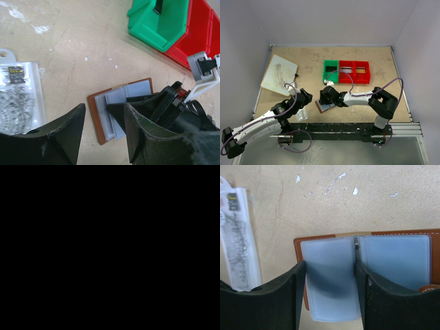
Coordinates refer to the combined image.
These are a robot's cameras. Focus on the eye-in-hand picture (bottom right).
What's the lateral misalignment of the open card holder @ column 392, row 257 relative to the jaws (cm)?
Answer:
Right 5.8 cm.
